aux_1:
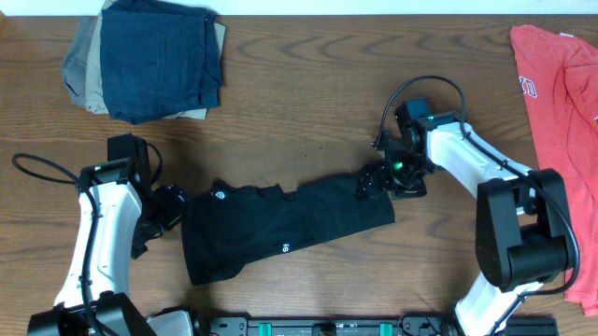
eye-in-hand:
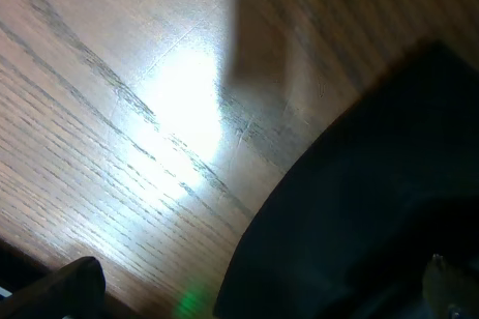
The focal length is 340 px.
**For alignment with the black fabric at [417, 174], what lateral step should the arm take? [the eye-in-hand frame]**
7.4cm to the right.

